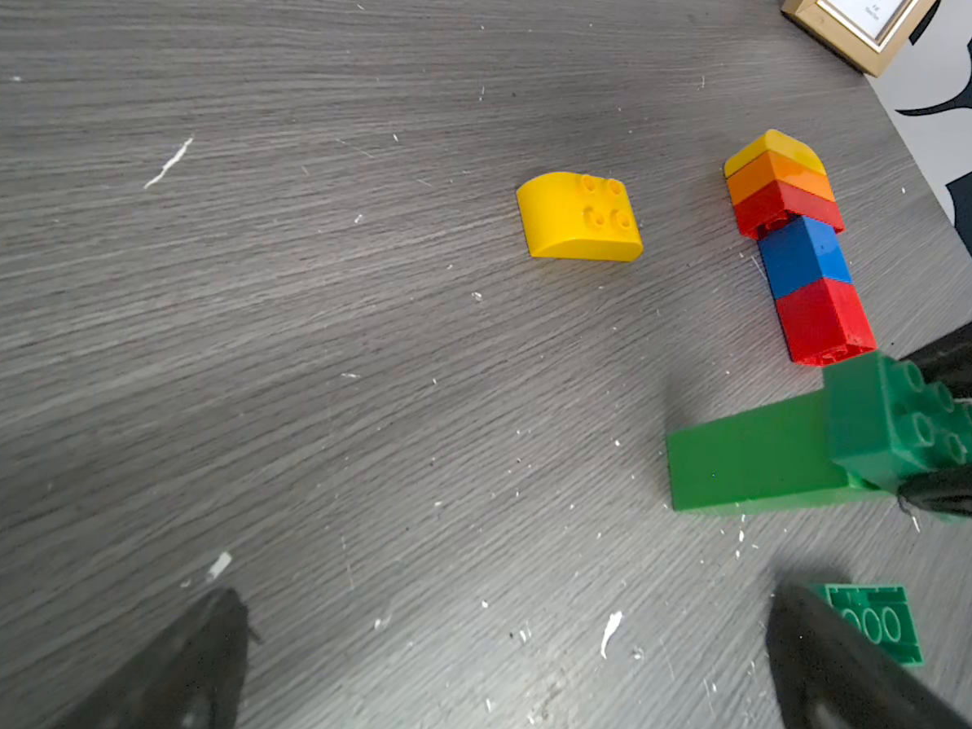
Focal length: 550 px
Would you say the green lego brick seen at x=904, y=432 is left or right of the gripper?
The green lego brick seen at x=904, y=432 is positioned to the gripper's right.
The green block seen at x=872, y=608 sideways from the fingers: how far? Roughly is fine.
The off-center distance of the green block seen at x=872, y=608 from the gripper centerline is 168mm to the right.
Please estimate how far the green lego brick seen at x=904, y=432 lies ahead of the gripper tips along its pointing axis. Roughly is fine.
The gripper's remaining advance to be level with the green lego brick seen at x=904, y=432 is 65mm.
